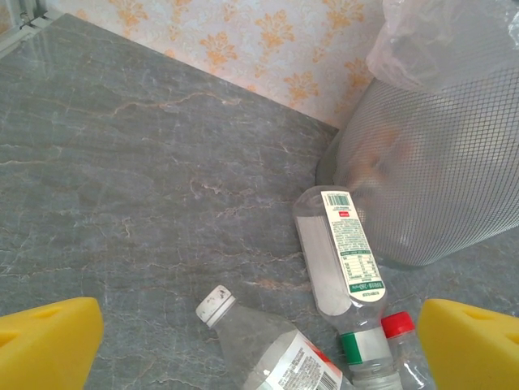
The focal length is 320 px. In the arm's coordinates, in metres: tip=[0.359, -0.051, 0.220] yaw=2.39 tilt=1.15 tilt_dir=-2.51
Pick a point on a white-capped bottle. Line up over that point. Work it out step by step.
White-capped bottle: at (263, 353)
Going straight down, the gripper lands: below the picture
Offset right in the picture ≈ 0.064 m
Offset up in the picture ≈ 0.023 m
Picture right, in the arm's axes = (cos(yaw), sin(yaw)) = (cos(2.39), sin(2.39)) = (-0.731, 0.683)
Picture up, in the arm's axes = (-sin(yaw), cos(yaw)) = (-0.683, -0.731)
Move = offset right · picture right + offset up · picture up = 0.064 · (-0.731, 0.683) + 0.023 · (-0.683, -0.731) = (-0.062, 0.027) m
Goal = tip + move = (0.359, -0.051) + (-0.062, 0.027) = (0.297, -0.024) m
Length of the move = √((-0.062)² + 0.027²) = 0.068 m
Already lined up (within 0.02 m)? 0.068 ≥ 0.02, so no
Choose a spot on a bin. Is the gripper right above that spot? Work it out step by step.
Bin: at (438, 162)
Going straight down, the gripper lands: below the picture
Offset right in the picture ≈ 0.192 m
Offset up in the picture ≈ 0.168 m
Picture right, in the arm's axes = (cos(yaw), sin(yaw)) = (cos(2.39), sin(2.39)) = (-0.731, 0.683)
Picture up, in the arm's axes = (-sin(yaw), cos(yaw)) = (-0.683, -0.731)
Move = offset right · picture right + offset up · picture up = 0.192 · (-0.731, 0.683) + 0.168 · (-0.683, -0.731) = (-0.255, 0.008) m
Goal = tip + move = (0.359, -0.051) + (-0.255, 0.008) = (0.104, -0.043) m
Length of the move = √((-0.255)² + 0.008²) = 0.255 m
Lined up (within 0.02 m)? 0.255 ≥ 0.02, so no
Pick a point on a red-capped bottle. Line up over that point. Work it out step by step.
Red-capped bottle: at (397, 329)
Going straight down, the gripper lands: below the picture
Offset right in the picture ≈ 0.211 m
Offset up in the picture ≈ 0.056 m
Picture right, in the arm's axes = (cos(yaw), sin(yaw)) = (cos(2.39), sin(2.39)) = (-0.731, 0.683)
Picture up, in the arm's axes = (-sin(yaw), cos(yaw)) = (-0.683, -0.731)
Move = offset right · picture right + offset up · picture up = 0.211 · (-0.731, 0.683) + 0.056 · (-0.683, -0.731) = (-0.192, 0.103) m
Goal = tip + move = (0.359, -0.051) + (-0.192, 0.103) = (0.167, 0.052) m
Length of the move = √((-0.192)² + 0.103²) = 0.218 m
Already lined up (within 0.02 m)? 0.218 ≥ 0.02, so no
